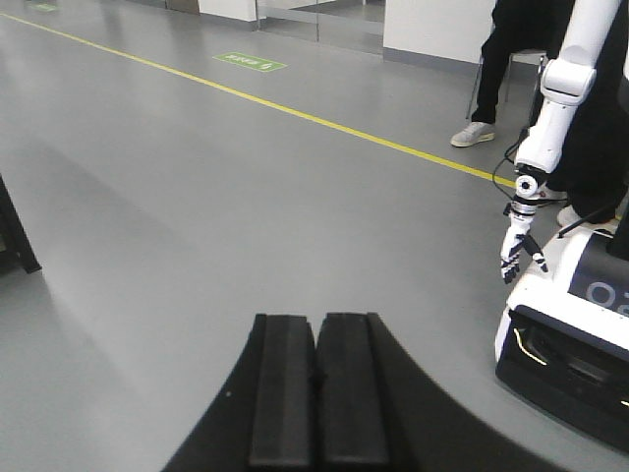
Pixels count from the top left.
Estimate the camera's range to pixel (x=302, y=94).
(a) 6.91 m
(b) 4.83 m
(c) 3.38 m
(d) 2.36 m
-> (c) 3.38 m
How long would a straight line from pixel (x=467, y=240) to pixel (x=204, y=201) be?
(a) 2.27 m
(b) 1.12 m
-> (b) 1.12 m
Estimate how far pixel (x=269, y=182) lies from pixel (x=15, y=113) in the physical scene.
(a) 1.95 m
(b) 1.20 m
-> (a) 1.95 m
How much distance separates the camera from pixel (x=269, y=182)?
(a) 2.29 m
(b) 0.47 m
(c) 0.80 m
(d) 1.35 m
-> (a) 2.29 m
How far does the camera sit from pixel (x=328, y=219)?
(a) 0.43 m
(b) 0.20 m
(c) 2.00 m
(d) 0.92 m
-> (c) 2.00 m
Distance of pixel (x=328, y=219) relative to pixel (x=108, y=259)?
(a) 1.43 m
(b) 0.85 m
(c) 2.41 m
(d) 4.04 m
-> (b) 0.85 m
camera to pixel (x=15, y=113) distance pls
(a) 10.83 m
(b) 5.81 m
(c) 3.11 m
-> (c) 3.11 m
